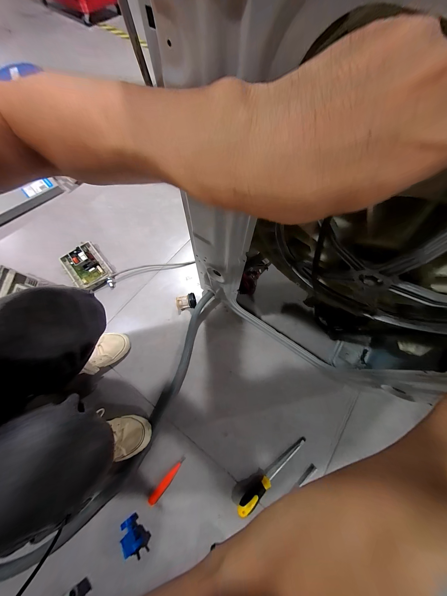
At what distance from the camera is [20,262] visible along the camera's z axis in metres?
0.724

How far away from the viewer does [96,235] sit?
0.782 meters

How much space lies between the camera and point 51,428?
0.209 meters

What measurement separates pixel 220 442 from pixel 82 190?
1.124 meters

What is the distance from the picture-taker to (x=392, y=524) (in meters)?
0.115

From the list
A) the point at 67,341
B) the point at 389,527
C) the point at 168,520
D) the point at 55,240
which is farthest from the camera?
the point at 55,240

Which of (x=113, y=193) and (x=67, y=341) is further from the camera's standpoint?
(x=113, y=193)

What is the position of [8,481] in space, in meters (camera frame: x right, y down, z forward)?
(-0.199, 0.170, 0.175)

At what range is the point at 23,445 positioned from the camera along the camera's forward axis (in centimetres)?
19.2

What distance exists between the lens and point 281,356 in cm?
60.0

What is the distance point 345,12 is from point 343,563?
11.68 inches

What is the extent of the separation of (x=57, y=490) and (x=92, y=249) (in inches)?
28.92

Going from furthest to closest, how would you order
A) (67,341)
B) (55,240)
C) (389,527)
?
(55,240) > (67,341) > (389,527)

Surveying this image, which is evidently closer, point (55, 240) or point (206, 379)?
point (206, 379)

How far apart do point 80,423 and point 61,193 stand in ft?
3.303

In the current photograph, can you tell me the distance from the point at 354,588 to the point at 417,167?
23.0 centimetres

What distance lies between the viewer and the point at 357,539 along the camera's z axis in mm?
119

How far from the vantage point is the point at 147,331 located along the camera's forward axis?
0.641m

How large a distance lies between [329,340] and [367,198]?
629 millimetres

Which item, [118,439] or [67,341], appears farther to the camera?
[118,439]

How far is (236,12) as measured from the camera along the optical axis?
10.5cm

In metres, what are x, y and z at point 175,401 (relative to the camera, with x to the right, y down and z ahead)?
(-0.145, 0.309, 0.566)

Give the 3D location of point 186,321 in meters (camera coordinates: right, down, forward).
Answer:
(-0.128, 0.081, 0.655)
